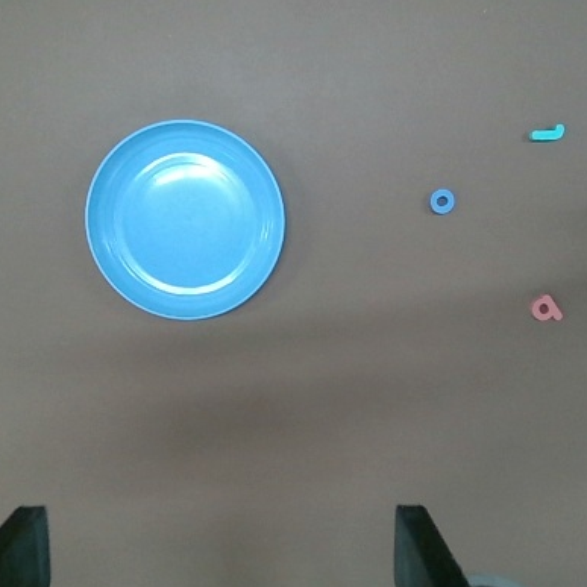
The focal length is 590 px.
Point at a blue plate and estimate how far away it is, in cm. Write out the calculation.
Location: (184, 214)
Edge pixels: (185, 120), (185, 319)
Apparent size = 319 − 120 = 199 px
True size ≈ 19.9 cm
Depth = focal length × true size ÷ apparent size = 590 × 19.9 ÷ 199 = 59.0 cm
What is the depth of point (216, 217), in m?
0.60
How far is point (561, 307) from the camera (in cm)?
62.6
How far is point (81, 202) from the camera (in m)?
0.60
